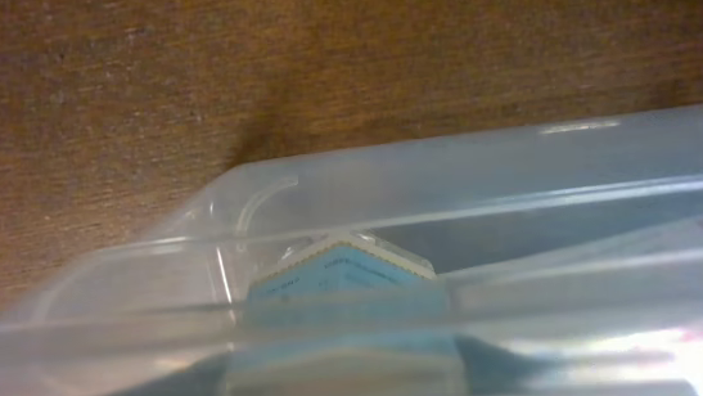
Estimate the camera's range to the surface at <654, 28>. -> 11.1 centimetres.
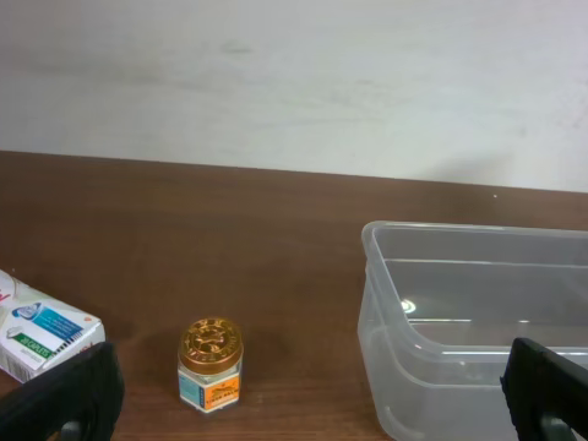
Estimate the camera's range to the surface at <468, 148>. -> 62.5 centimetres.
